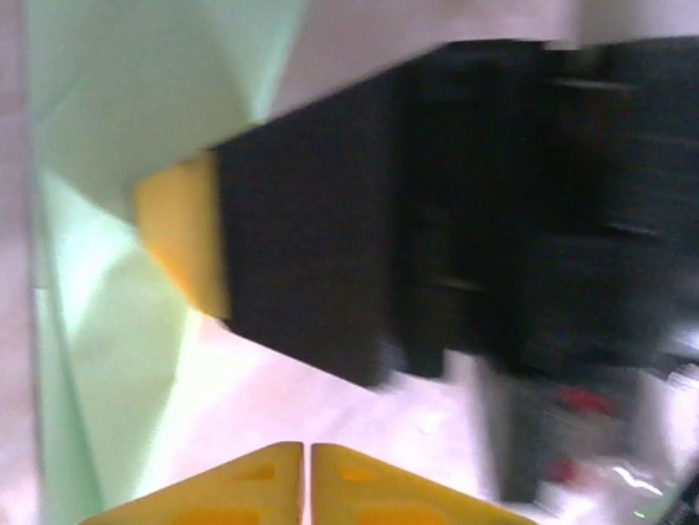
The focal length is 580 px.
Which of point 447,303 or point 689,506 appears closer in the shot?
point 447,303

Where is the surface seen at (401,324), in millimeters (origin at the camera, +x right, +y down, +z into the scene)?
(10, 12, 110)

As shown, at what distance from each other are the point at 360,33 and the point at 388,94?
0.090m

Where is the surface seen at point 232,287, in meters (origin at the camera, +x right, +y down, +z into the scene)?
(-0.022, 0.005, 0.109)

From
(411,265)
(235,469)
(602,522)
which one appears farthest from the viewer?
(602,522)

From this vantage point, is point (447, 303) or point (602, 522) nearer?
point (447, 303)

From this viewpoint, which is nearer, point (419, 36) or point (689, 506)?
point (419, 36)

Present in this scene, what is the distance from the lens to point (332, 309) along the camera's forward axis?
4.13 inches

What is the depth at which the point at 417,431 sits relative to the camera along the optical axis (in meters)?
0.221

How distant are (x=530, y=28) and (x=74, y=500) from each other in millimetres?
218

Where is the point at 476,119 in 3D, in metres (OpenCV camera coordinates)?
(0.020, -0.022, 0.092)

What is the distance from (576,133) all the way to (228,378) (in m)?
0.115

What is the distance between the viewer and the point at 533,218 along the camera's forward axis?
0.267 feet

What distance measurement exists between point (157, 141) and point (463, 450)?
0.176m

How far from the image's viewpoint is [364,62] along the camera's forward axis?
17.3 centimetres

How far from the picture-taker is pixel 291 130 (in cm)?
9.7

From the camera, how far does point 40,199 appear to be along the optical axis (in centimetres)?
12.0

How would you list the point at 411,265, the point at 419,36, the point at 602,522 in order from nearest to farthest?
the point at 411,265 < the point at 419,36 < the point at 602,522

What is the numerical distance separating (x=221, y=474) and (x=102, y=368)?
73 millimetres

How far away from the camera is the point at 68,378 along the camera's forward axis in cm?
13.1

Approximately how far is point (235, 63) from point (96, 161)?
0.044 metres

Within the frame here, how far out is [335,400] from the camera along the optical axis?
0.189 m

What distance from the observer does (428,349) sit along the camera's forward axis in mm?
110
